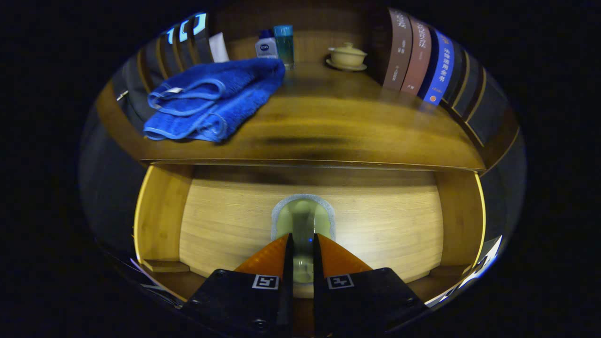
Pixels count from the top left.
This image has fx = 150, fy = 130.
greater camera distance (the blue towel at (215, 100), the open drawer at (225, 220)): open drawer
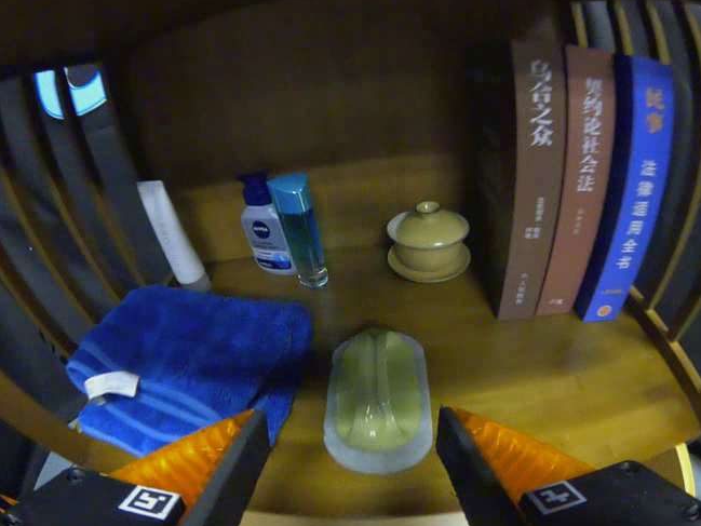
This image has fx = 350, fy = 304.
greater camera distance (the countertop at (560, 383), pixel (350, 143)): pixel (350, 143)
